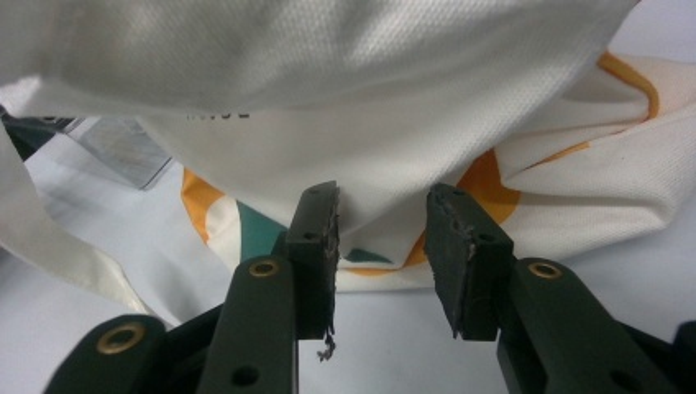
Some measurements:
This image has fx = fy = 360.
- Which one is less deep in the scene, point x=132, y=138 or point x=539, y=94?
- point x=539, y=94
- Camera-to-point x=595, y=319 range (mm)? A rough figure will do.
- 55 millimetres
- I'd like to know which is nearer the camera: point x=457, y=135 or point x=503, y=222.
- point x=457, y=135
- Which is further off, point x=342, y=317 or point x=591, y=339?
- point x=342, y=317
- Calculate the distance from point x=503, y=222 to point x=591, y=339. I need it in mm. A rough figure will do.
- 118 millimetres
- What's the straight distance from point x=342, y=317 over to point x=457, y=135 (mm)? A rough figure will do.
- 112 millimetres
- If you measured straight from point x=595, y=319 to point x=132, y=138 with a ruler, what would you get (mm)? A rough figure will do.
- 348 millimetres
